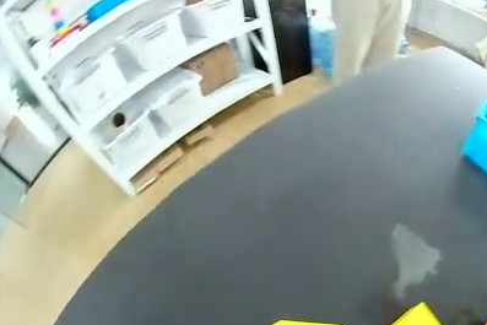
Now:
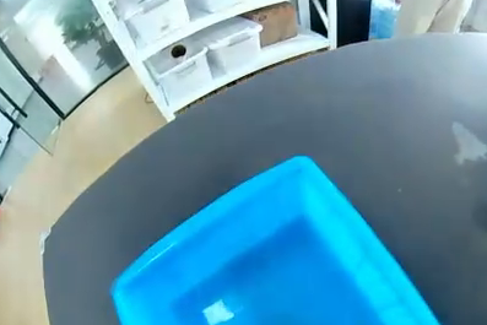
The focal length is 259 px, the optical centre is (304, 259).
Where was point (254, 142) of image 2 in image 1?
[166, 312]
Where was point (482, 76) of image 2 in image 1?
[434, 121]
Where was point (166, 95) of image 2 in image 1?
[116, 164]
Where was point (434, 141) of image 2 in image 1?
[366, 271]
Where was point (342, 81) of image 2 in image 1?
[251, 197]
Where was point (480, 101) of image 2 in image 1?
[431, 169]
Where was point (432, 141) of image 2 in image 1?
[363, 273]
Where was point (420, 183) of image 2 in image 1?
out of view
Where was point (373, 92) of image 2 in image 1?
[288, 208]
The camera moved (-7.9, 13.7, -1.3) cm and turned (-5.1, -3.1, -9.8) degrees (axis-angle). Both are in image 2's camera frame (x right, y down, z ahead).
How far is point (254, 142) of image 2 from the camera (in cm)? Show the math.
Match in image 1: (166, 312)
Lens distortion: too large to triangulate
Estimated depth: about 25.8 cm
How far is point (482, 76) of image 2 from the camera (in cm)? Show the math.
Match in image 1: (434, 121)
Lens distortion: too large to triangulate
Estimated depth: about 29.3 cm
